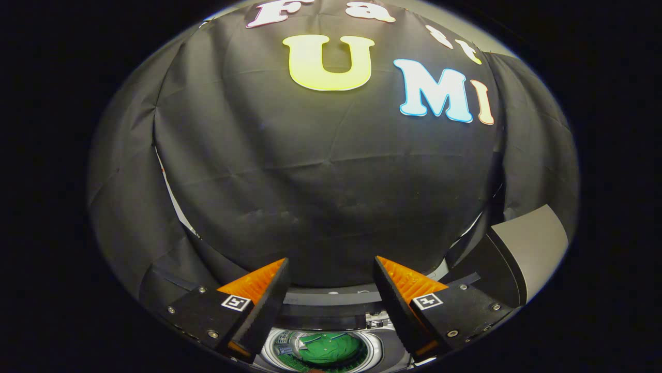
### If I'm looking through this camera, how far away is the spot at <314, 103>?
18 inches

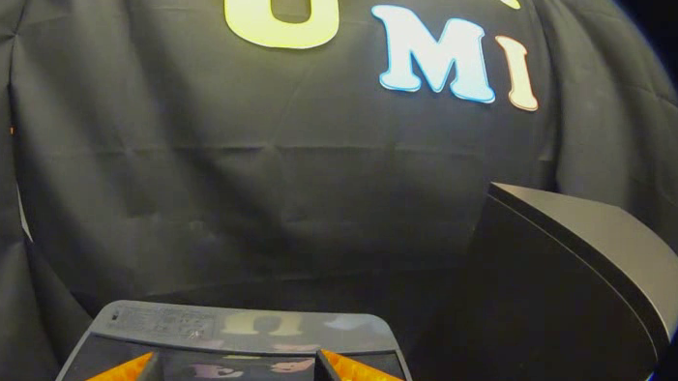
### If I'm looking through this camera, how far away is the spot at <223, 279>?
28 inches

